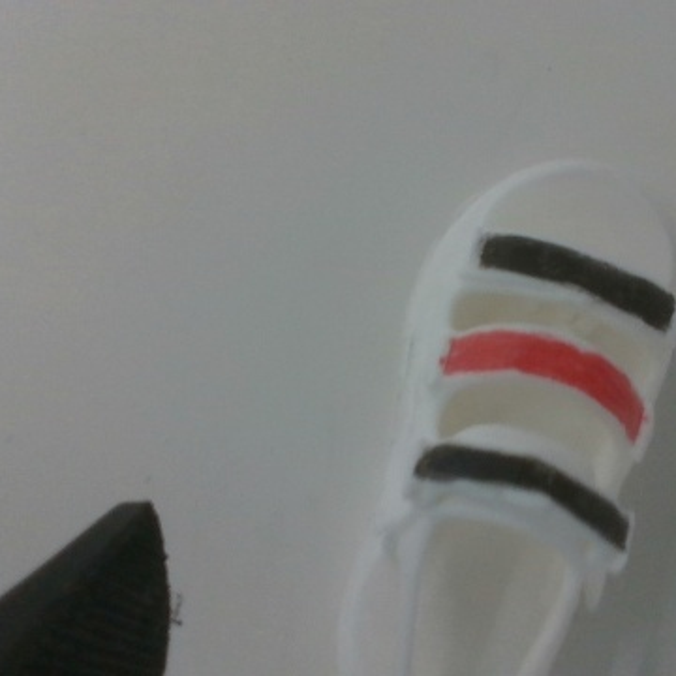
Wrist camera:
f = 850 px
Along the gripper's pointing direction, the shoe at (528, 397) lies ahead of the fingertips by 0.04 m.
